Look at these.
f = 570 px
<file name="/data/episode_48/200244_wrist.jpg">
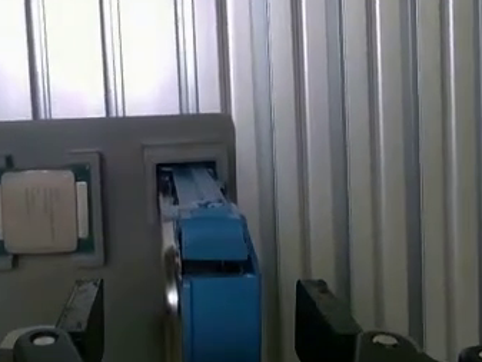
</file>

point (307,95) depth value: 30.0 cm
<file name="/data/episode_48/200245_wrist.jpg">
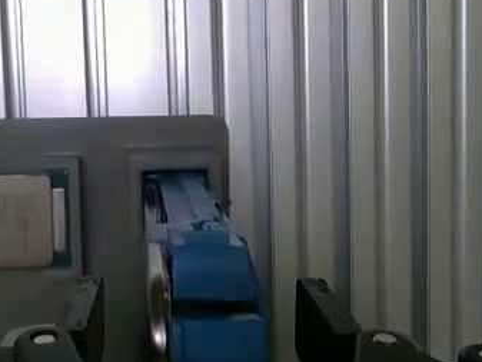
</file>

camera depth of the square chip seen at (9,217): 23.7 cm
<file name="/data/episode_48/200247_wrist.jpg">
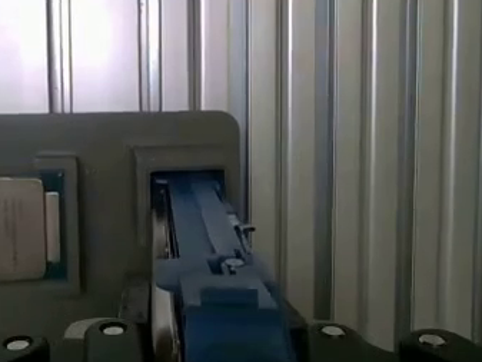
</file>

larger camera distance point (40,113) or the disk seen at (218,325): point (40,113)
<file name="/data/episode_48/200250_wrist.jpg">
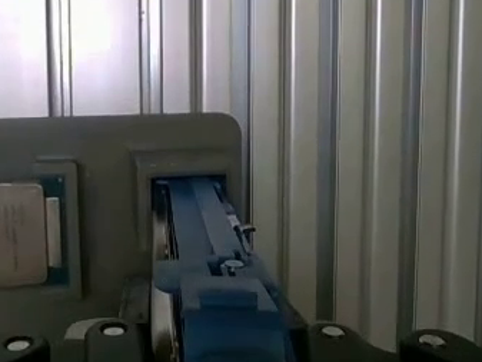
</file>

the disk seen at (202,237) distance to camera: 16.4 cm
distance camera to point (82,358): 10.7 cm
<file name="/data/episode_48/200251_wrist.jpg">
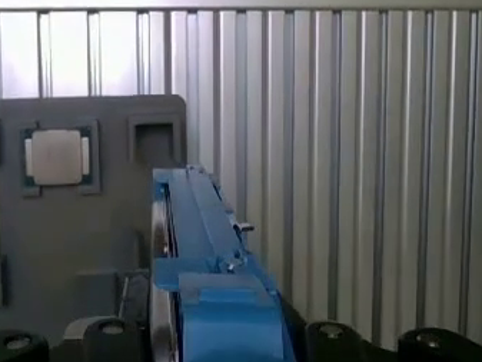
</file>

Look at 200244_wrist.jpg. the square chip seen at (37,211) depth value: 26.6 cm
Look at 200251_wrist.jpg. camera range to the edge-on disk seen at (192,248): 15.4 cm
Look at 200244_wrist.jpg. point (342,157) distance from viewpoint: 31.0 cm
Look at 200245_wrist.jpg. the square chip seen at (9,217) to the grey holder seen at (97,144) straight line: 5.1 cm
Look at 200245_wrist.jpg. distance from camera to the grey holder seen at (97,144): 24.9 cm
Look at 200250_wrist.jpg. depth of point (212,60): 24.7 cm
